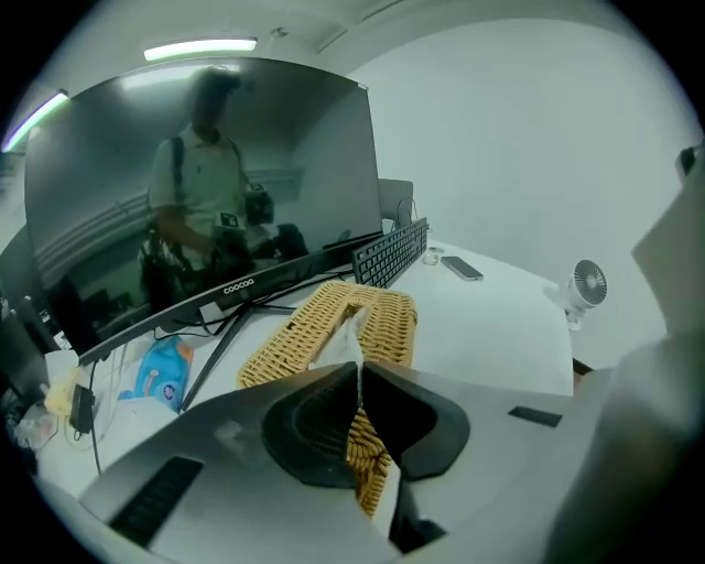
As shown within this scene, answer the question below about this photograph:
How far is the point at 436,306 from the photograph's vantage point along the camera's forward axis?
326mm

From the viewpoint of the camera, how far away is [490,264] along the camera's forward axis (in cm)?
49.8

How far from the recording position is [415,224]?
0.483 m

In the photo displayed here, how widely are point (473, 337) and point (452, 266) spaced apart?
27.9cm

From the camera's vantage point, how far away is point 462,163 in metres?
0.514

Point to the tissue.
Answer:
(345, 331)

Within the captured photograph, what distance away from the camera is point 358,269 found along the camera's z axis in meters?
0.281

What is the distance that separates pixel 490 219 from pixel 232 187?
30.23 inches

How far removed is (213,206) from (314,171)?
6.20 inches

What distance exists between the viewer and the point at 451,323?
0.284 m

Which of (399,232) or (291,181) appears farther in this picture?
(399,232)

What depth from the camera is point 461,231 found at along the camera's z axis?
623 mm

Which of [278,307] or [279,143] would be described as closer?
[279,143]

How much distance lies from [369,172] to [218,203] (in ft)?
0.907

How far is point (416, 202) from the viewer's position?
74.1 centimetres

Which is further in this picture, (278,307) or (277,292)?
(277,292)

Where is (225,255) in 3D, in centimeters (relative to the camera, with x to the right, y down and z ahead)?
(-17.0, -3.4, 18.5)

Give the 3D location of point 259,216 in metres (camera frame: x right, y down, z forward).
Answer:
(-0.131, -0.089, 0.202)
